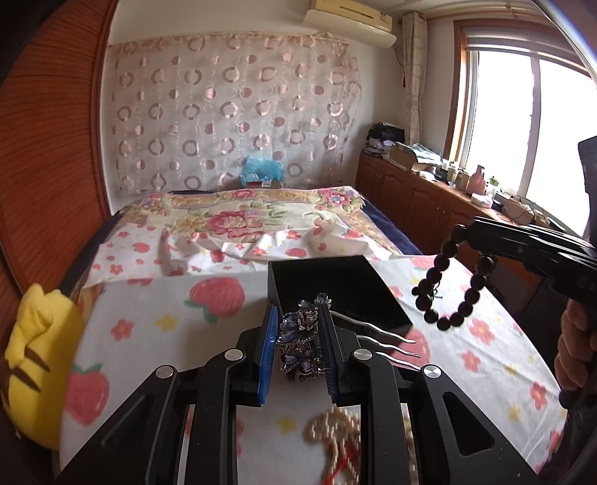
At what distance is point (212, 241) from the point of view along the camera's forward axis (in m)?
0.84

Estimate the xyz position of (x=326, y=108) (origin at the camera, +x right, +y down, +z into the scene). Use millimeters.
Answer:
(251, -1306, 1749)

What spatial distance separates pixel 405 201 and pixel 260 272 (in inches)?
64.19

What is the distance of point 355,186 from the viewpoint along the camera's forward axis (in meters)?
2.29

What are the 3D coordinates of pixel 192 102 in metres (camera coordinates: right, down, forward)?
(-0.862, -1.241, 1.429)

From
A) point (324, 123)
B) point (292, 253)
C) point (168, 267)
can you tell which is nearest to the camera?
point (168, 267)

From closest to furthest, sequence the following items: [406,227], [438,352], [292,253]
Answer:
1. [438,352]
2. [292,253]
3. [406,227]

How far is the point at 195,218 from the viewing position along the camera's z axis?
41.24 inches

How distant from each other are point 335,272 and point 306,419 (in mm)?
183

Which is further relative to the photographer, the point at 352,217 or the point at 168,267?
the point at 352,217

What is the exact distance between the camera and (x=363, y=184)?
2.15m

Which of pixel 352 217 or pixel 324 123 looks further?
pixel 324 123

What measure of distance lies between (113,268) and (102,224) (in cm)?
51.9

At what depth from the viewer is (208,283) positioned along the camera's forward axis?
0.30 metres

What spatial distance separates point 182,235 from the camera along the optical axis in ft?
2.86

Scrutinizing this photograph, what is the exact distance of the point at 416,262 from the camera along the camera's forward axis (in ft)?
1.32

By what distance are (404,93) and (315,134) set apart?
1046 mm

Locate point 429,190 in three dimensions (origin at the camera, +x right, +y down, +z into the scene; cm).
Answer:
(91.8, -44.3, 137.4)

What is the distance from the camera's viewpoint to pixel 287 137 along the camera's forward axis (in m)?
1.86

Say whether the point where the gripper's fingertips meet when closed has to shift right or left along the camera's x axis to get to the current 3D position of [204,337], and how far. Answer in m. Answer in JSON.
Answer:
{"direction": "left", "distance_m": 0.106}

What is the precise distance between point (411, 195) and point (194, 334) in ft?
5.70

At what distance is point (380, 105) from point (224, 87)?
1.48m

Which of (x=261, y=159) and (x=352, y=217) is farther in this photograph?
(x=261, y=159)

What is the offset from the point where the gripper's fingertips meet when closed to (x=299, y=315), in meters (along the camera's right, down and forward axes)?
(0.001, 0.000, -0.003)

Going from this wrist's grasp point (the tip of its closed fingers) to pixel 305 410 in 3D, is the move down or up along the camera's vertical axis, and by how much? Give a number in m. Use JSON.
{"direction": "down", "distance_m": 0.111}

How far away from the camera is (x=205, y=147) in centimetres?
168.6

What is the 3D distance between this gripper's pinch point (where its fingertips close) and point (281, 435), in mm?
127
